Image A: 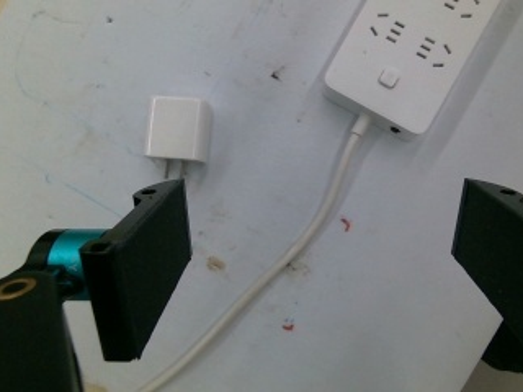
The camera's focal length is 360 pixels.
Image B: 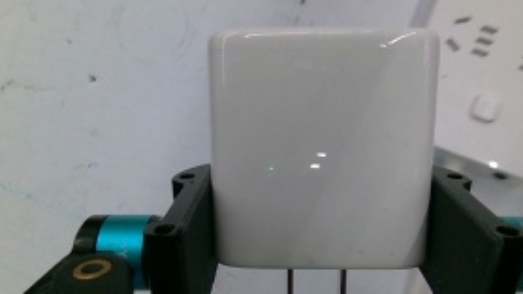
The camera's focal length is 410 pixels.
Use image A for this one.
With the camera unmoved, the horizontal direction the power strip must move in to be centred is left.
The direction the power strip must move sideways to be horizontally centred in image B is left.
